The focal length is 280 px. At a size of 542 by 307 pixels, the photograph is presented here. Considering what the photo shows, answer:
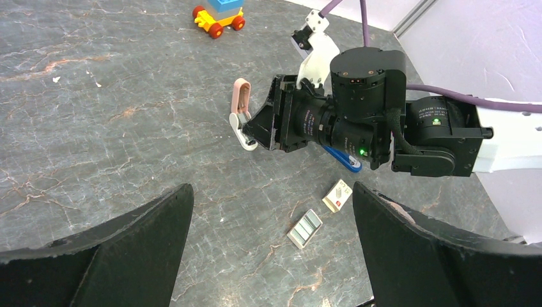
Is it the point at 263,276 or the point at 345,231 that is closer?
the point at 263,276

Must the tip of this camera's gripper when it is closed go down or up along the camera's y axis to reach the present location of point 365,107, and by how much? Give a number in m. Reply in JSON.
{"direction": "up", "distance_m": 0.064}

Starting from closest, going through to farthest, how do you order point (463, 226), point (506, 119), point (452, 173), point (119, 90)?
point (506, 119), point (452, 173), point (119, 90), point (463, 226)

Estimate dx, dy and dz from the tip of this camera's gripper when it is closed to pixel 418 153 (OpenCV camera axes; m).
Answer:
(0.141, -0.020, 0.119)

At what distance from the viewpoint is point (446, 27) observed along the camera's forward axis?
0.839 metres

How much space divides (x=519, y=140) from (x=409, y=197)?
35.0 cm

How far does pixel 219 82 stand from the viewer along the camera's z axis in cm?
48.7

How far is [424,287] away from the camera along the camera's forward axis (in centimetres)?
7.7

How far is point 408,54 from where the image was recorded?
0.950m

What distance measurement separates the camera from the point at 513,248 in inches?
2.47

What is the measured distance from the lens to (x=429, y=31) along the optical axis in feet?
2.905

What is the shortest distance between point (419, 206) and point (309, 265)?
0.312 m

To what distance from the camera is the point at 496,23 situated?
0.729 metres

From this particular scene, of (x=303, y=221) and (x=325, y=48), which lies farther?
(x=303, y=221)

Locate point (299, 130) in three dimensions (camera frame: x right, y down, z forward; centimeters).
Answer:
(3.0, -3.0, 34.9)

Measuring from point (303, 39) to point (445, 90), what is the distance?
0.164 metres

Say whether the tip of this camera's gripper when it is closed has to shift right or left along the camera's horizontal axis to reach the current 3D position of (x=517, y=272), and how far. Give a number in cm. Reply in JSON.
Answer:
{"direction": "right", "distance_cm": 4.5}

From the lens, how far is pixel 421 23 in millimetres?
907

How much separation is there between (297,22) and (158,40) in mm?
367

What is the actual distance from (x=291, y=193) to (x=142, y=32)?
14.47 inches

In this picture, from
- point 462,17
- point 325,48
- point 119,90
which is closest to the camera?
point 325,48

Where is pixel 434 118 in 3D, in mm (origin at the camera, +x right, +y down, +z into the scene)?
(159, -36, 273)

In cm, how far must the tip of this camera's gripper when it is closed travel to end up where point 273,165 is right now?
30.6

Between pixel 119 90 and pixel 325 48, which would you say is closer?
pixel 325 48

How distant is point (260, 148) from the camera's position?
1.511ft

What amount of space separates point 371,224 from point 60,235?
1.065 ft

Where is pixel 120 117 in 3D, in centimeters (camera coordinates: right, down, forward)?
(-21.3, -5.1, 37.8)
